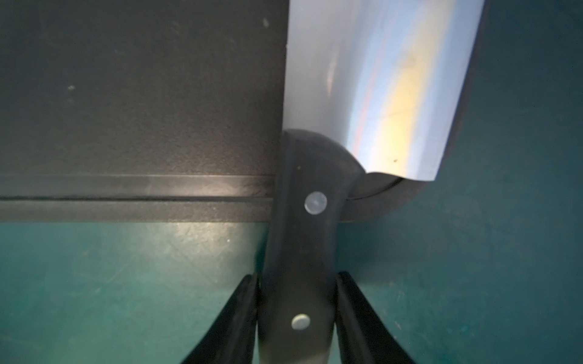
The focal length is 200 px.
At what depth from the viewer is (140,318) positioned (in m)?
0.105

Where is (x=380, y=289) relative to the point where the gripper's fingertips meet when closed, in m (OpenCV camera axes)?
(0.042, 0.002, 0.010)

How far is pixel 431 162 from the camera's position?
0.080 m

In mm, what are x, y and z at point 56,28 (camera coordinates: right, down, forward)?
(-81, -48, 71)

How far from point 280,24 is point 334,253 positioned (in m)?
0.081

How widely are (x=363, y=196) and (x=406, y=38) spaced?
5.6cm

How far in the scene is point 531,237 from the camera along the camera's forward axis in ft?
0.325

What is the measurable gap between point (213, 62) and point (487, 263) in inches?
6.01

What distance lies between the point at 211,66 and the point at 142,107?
0.031m

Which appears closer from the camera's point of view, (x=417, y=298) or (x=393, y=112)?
(x=393, y=112)

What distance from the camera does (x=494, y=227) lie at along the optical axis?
9.7 cm

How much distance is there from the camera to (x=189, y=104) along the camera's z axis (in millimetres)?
78

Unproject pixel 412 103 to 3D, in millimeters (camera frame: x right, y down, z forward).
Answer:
(43, -24, 71)

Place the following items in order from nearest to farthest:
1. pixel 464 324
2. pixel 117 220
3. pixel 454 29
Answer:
pixel 454 29 < pixel 117 220 < pixel 464 324

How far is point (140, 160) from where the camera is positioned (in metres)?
0.083

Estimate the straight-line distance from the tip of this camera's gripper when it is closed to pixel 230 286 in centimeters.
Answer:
3.5

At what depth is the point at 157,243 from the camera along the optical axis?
0.094m

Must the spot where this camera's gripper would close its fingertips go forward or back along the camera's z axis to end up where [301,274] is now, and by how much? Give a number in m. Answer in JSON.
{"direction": "back", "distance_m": 0.019}

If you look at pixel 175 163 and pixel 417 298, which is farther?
pixel 417 298

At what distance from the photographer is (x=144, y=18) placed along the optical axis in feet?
0.232

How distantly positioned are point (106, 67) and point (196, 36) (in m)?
0.035

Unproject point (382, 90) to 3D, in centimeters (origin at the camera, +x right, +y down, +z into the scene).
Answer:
(3.1, -2.7, 6.9)

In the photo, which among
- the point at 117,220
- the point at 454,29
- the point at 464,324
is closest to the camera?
the point at 454,29

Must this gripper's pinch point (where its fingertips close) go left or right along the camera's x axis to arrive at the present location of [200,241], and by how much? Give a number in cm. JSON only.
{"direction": "left", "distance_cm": 4.6}

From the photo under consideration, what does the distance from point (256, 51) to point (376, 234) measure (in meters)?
0.089

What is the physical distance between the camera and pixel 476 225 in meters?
0.096

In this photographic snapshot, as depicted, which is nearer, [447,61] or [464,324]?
[447,61]
